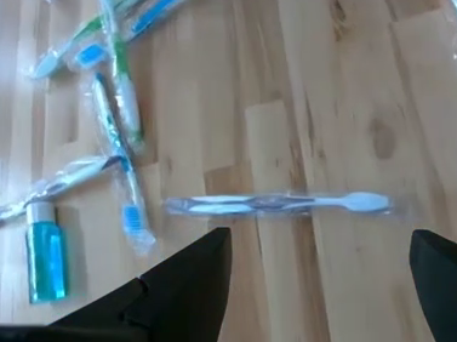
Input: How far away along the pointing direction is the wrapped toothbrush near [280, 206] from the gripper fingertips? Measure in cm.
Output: 19.0 centimeters.
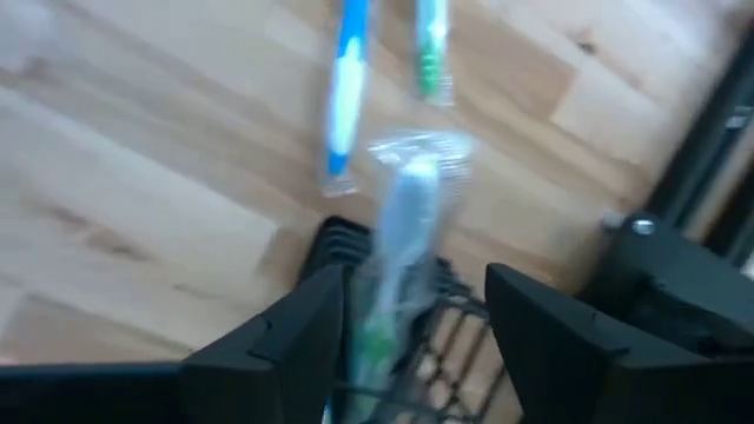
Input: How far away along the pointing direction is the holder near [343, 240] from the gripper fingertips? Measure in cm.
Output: 9.7 centimeters.
